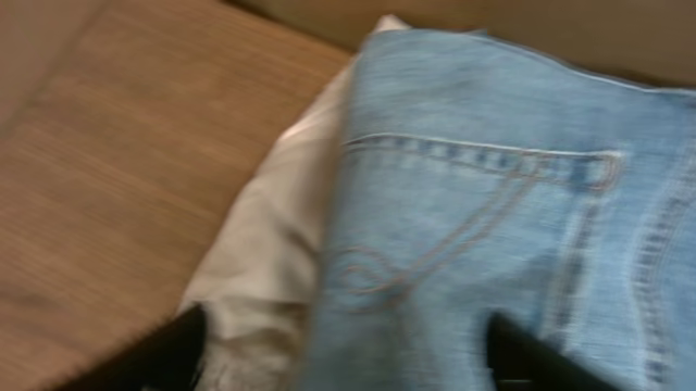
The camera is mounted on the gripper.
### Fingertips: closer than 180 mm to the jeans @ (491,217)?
yes

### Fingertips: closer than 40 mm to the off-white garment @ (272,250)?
no

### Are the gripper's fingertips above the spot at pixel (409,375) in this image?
yes

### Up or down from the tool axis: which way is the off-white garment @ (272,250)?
down

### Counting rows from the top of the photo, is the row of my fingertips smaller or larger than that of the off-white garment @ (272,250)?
larger

